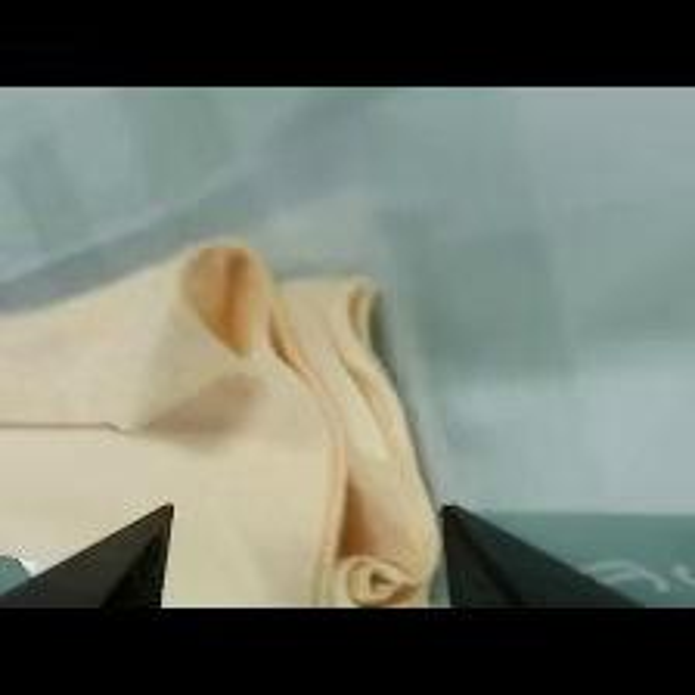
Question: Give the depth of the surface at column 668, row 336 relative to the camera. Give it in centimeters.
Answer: 15.7 cm

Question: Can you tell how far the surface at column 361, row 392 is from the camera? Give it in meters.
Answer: 0.210 m

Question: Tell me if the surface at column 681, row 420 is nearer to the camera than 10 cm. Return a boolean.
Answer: false

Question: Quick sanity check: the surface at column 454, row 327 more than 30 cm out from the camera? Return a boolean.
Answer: false

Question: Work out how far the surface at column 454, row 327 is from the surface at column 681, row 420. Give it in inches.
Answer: 2.3 in

